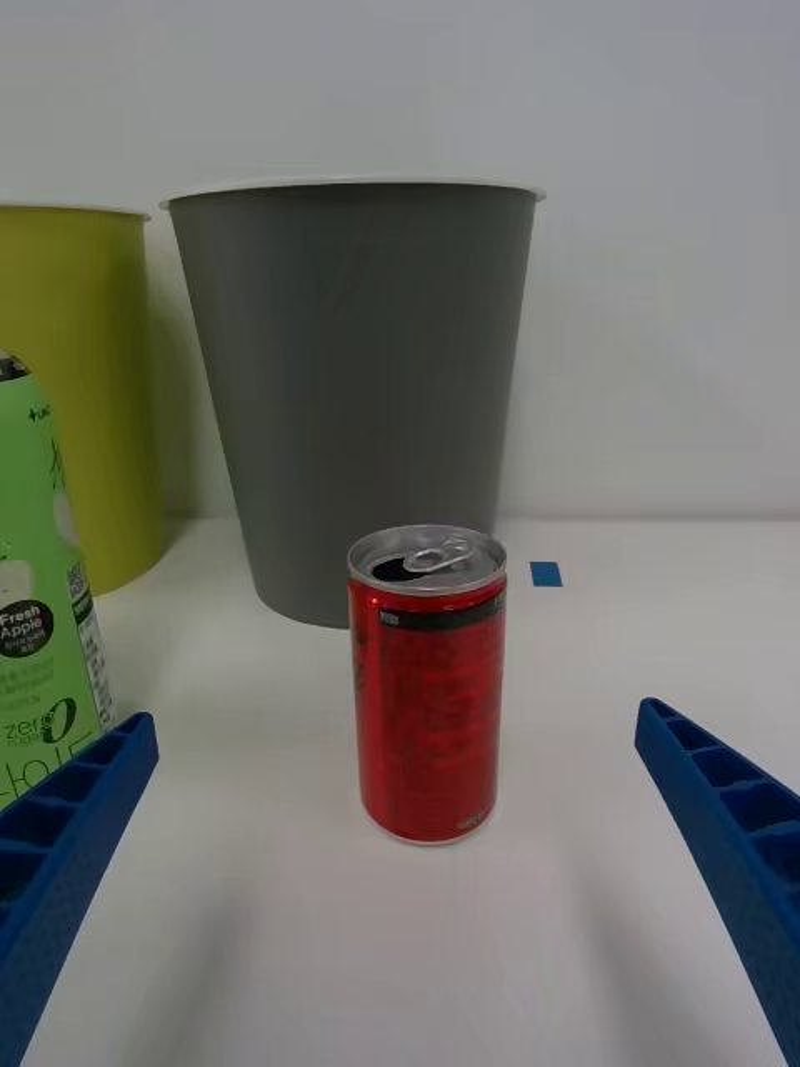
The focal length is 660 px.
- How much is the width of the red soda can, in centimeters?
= 4.9
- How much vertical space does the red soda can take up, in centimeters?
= 10.6
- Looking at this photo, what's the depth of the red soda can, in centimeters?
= 19.4
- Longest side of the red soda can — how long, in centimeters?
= 11.2
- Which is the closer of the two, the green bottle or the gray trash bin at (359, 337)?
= green bottle
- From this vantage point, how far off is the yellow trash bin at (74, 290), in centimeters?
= 35.5
